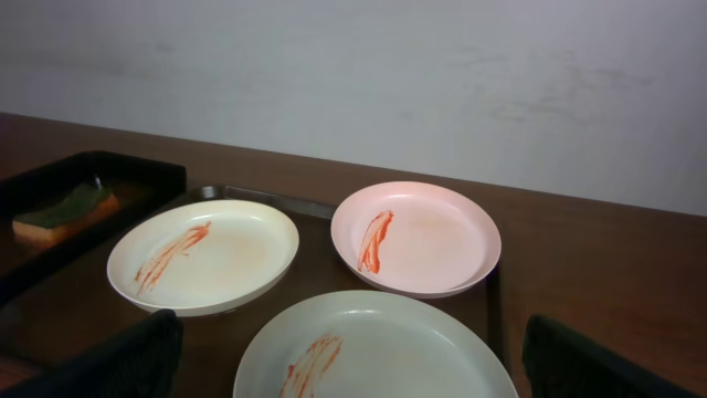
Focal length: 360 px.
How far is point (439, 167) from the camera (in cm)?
60.6
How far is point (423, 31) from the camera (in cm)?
51.8
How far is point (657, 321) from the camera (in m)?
0.34
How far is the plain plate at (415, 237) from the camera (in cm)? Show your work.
True size ≈ 18.4 cm
Opposite edges: (332, 219), (497, 258)
Size in the image = √((497 - 332)² + (258 - 219)²) = 170 px
Distance from the camera = focal length · true size / size in the image = 360 · 18.4 / 170 = 39.0 cm
